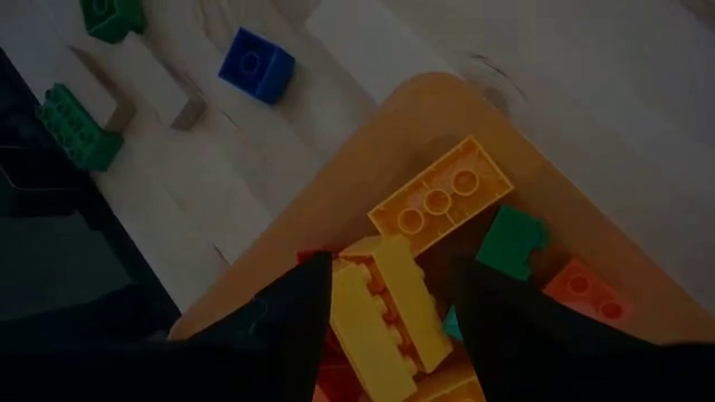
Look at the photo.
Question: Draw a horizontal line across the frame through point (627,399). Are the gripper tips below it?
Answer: No.

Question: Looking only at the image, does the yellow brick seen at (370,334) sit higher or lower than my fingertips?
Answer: Lower.

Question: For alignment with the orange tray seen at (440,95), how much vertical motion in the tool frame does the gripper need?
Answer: 1.6 inches up.

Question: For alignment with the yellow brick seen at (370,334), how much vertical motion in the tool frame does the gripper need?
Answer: 2.1 inches down.

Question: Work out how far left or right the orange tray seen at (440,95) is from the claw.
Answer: 1.3 inches to the right.

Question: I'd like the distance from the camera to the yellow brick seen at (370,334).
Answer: Approximately 6.2 inches.

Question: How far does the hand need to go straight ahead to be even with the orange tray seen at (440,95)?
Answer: Approximately 4.3 inches.

